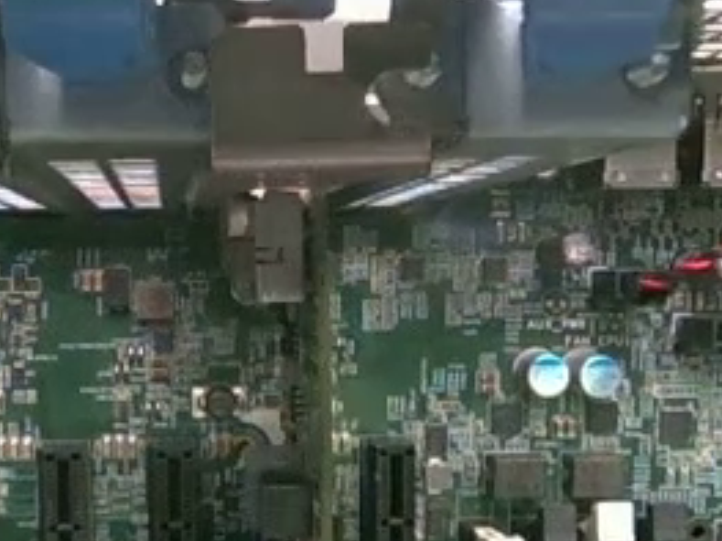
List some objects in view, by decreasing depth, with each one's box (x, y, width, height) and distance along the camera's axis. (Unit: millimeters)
1. blue silver capacitor: [566, 349, 60, 52]; 206 mm
2. blue silver capacitor: [513, 349, 58, 49]; 206 mm

